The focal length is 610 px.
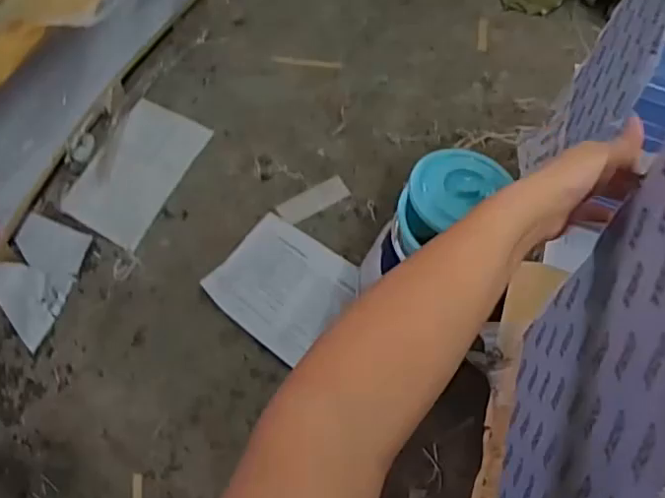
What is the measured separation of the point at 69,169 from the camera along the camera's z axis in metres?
1.647

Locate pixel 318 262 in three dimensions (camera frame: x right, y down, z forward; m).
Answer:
(-0.037, 0.034, 1.517)

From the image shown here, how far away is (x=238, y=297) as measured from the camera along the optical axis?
147.5 cm

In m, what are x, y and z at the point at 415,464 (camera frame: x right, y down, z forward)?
(0.170, 0.492, 1.325)

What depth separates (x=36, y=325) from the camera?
1451mm

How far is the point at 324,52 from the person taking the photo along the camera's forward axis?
1.973m

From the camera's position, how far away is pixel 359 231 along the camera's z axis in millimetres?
1596

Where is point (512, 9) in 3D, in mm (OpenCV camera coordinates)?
(609, -898, 2061)

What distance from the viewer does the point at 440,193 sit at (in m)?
1.063

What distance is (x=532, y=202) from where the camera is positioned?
1.298 ft

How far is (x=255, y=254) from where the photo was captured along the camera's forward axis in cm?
155.7

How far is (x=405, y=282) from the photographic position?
35.6 centimetres
